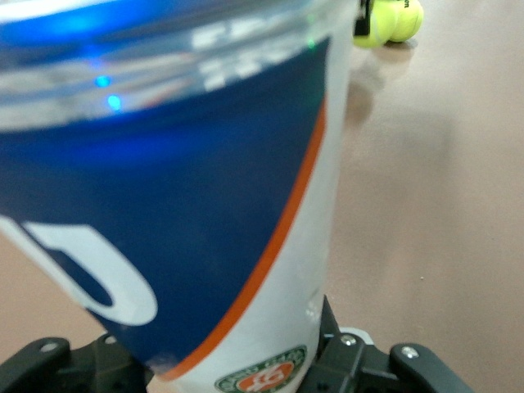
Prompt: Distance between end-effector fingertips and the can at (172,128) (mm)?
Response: 139 mm

